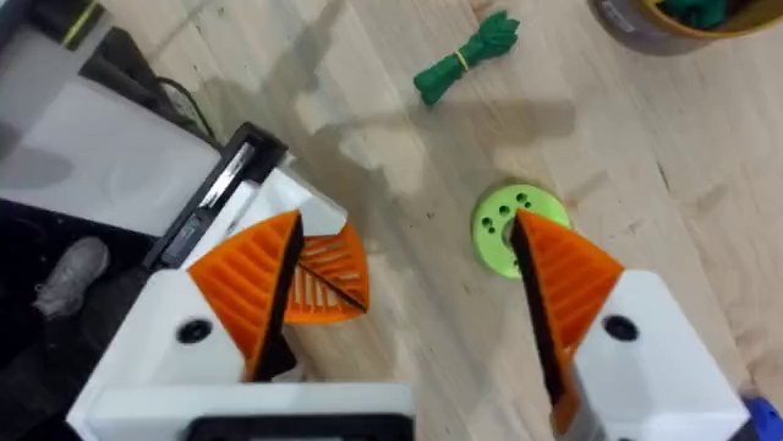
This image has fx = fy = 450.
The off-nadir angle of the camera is 14°.
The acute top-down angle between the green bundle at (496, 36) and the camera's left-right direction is 39°.
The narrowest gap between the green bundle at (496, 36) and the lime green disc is 0.097 m.
